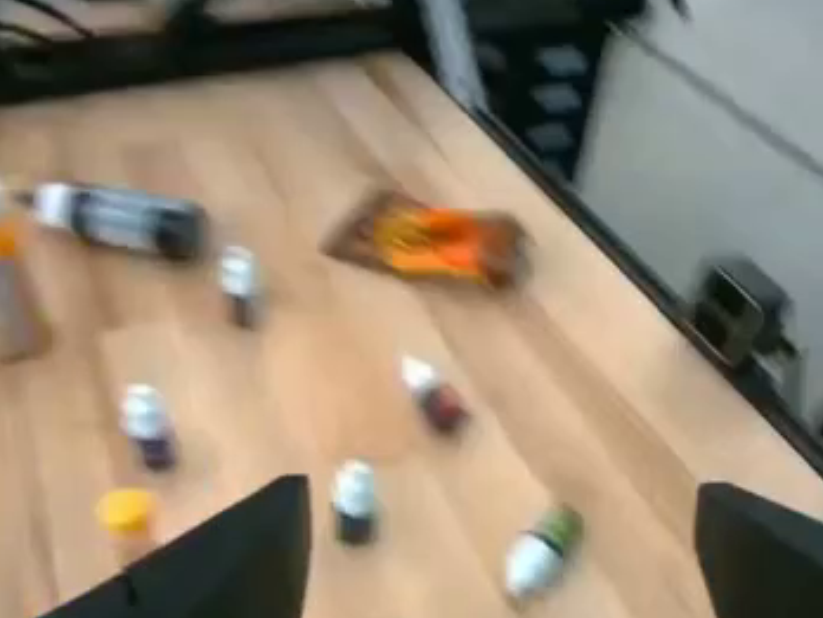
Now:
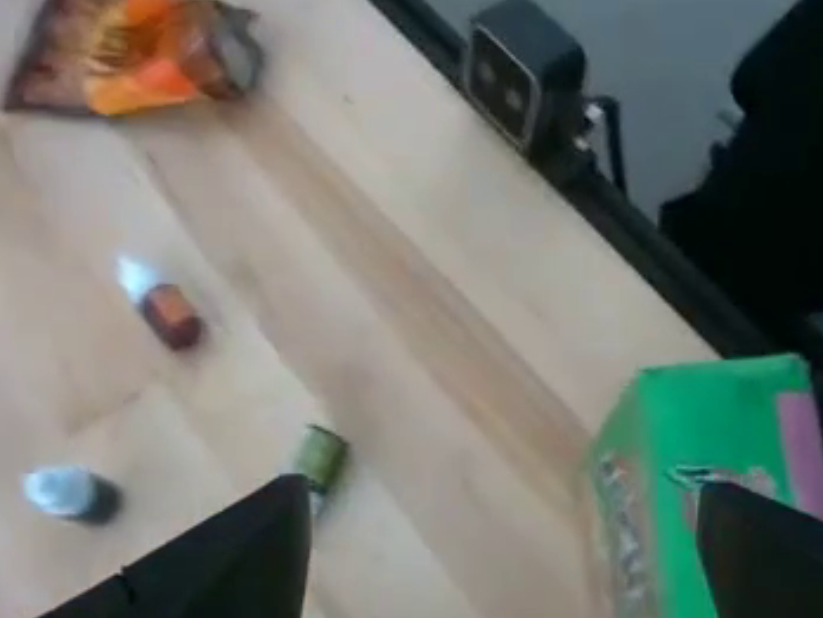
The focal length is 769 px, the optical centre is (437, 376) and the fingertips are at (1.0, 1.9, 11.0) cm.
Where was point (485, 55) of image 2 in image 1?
[712, 291]
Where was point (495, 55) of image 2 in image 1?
[722, 290]
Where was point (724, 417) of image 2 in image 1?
out of view
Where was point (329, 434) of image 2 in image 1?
[571, 513]
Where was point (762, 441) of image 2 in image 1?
out of view
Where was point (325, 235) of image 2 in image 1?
[565, 388]
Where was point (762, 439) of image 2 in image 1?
out of view
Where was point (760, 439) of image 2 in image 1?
out of view
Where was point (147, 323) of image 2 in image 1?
[422, 408]
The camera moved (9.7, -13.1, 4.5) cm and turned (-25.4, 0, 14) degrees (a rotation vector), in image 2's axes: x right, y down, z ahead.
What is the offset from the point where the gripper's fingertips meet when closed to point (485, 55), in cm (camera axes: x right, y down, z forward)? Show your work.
Match in image 1: (712, 291)
Lens distortion: small
With the camera's turn undone = (712, 291) rotated by (25.4, 0, -14) degrees = (683, -179)
Shift in y = -179 − 55 = -234 px
Pixels from centre = -179 − 376 = -555 px
Depth = (focal length × move down − pixels from centre × move ahead) ÷ shift = (769 × (-13.1) − (-555) × 4.5) ÷ (-234) = (-10073.9 − (-2497.5)) ÷ (-234) = -7576.4 ÷ (-234) = 32.4 cm
Right of the camera = (x − centre x) × depth ÷ focal length = (485 − 437) × 32.4 ÷ 769 = 2.0 cm
Down from the camera = (y − centre y) × depth ÷ focal length = (55 − 376) × 32.4 ÷ 769 = -13.5 cm
From the fingertips = (right, down, depth) − fingertips = (2.0, -13.5, 32.4) − (1.0, 1.9, 11.0) = (1.0, -15.4, 21.4) cm
Would the fingertips close on that exact spot? no
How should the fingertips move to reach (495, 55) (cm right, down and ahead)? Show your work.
Match in image 1: (722, 290)
Lens distortion: small
With the camera's turn undone = (722, 290) rotated by (25.4, 0, -14) degrees = (695, -184)
Shift in y = -184 − 55 = -239 px
Pixels from centre = -184 − 376 = -560 px
Depth = (focal length × move down − pixels from centre × move ahead) ÷ shift = (769 × (-13.1) − (-560) × 4.5) ÷ (-239) = (-10073.9 − (-2520)) ÷ (-239) = -7553.9 ÷ (-239) = 31.6 cm
Right of the camera = (x − centre x) × depth ÷ focal length = (495 − 437) × 31.6 ÷ 769 = 2.4 cm
Down from the camera = (y − centre y) × depth ÷ focal length = (55 − 376) × 31.6 ÷ 769 = -13.2 cm
From the fingertips = (right, down, depth) − fingertips = (2.4, -13.2, 31.6) − (1.0, 1.9, 11.0) = (1.4, -15.1, 20.6) cm
Would the fingertips close on that exact spot? no
